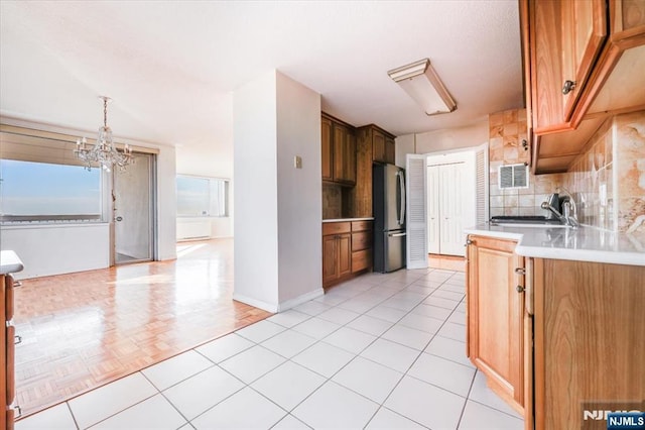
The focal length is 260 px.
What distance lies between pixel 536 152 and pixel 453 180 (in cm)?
398

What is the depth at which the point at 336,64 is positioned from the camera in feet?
8.14

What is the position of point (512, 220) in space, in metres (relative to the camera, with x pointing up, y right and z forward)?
(-0.06, 2.15, 2.98)

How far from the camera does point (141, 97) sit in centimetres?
320

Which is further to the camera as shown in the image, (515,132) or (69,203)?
(69,203)

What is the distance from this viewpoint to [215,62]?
2.42 metres

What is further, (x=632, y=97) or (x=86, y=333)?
(x=86, y=333)

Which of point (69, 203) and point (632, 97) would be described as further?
point (69, 203)

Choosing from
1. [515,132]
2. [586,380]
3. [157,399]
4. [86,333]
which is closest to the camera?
[586,380]

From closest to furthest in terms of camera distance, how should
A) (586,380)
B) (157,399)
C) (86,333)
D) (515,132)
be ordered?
(586,380)
(157,399)
(86,333)
(515,132)

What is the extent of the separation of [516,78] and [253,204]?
3072 mm

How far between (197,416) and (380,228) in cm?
348

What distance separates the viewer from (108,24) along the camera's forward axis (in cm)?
193

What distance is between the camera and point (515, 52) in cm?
232

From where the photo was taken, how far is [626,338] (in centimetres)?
77

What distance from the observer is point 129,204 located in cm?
522

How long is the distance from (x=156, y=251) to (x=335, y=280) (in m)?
4.06

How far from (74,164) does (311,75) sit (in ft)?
15.1

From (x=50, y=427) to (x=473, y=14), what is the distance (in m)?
3.39

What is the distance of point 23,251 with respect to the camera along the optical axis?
3.96 metres

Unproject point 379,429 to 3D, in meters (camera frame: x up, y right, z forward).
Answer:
(-0.97, 0.26, 1.19)

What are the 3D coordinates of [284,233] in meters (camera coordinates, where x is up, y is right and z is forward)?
(-0.19, -0.38, 2.67)

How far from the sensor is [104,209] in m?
4.82
